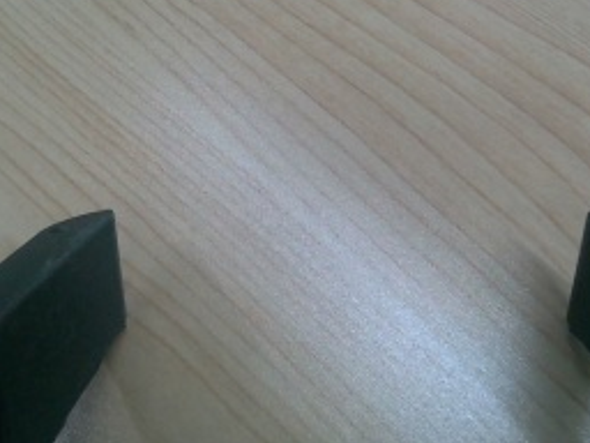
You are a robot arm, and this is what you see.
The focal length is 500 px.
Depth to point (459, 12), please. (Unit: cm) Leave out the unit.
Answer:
13.5
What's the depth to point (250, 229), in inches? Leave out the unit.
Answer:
4.3
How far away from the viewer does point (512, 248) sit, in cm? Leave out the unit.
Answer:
10.6
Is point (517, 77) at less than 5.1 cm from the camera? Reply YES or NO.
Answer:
NO.
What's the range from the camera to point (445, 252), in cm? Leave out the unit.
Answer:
10.5
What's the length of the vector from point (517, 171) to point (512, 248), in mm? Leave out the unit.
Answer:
19
